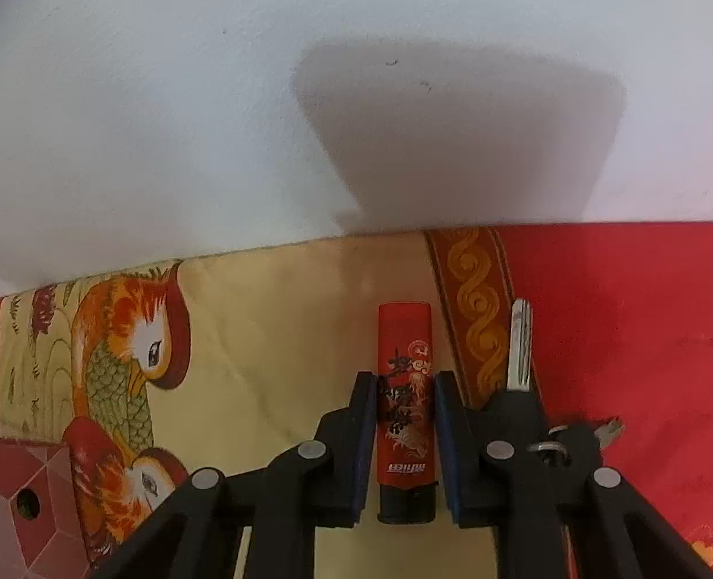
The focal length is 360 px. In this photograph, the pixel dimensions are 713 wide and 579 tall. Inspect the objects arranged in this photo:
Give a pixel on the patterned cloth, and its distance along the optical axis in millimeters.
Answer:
(279, 319), 130 millimeters

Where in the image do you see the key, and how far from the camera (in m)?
(520, 358), 0.113 m

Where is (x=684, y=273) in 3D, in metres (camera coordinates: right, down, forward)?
(0.149, -0.007, 0.111)

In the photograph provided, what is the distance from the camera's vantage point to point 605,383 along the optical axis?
0.343 ft

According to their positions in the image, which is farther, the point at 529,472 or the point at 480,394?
the point at 480,394

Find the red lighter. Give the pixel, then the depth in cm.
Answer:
(404, 365), 11.3 cm

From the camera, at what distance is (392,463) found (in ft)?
0.340

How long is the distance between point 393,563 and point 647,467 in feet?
0.338

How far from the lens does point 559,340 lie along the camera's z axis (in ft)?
0.371

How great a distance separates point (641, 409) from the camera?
3.85 inches

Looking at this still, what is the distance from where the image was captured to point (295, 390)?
0.121m

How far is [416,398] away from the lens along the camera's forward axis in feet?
0.357

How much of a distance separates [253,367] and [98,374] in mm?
90

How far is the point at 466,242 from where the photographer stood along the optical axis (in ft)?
0.431

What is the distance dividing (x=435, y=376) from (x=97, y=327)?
0.163 m

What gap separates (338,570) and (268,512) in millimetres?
66

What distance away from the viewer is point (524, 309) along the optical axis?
119 mm

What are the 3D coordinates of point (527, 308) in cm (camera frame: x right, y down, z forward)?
(6.2, 0.7, 11.9)

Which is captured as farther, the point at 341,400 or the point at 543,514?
the point at 341,400

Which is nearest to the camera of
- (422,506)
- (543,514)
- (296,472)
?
(543,514)
